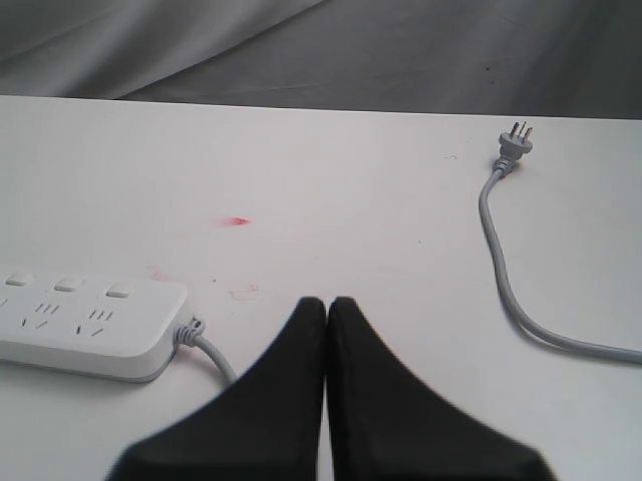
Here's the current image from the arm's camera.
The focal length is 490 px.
how far do the fingers have to go forward to get to the power strip
Use cm. A rough figure will do.
18
Is the power strip on the gripper's right or left side?
left
